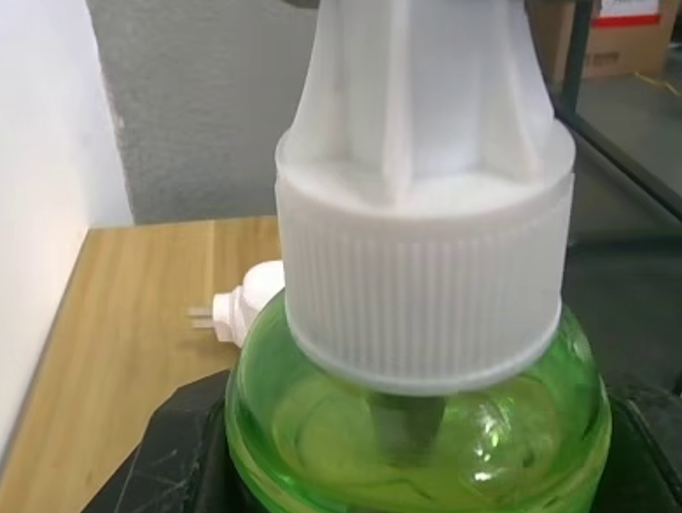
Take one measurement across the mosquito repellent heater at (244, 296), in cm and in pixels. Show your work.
True span ≈ 5.1 cm
Opposite edges: (217, 336), (269, 261)
Apparent span = √((269 − 217)² + (336 − 261)²) = 91 px
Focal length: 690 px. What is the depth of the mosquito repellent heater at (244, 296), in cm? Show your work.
Depth = focal length × true span / apparent span = 690 × 5.1 / 91 = 38.7 cm
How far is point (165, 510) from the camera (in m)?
0.062
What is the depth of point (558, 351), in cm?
6.7
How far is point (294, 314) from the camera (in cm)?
6.5
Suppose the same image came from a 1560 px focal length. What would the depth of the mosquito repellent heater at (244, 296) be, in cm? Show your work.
Depth = focal length × true span / apparent span = 1560 × 5.1 / 91 = 87.4 cm
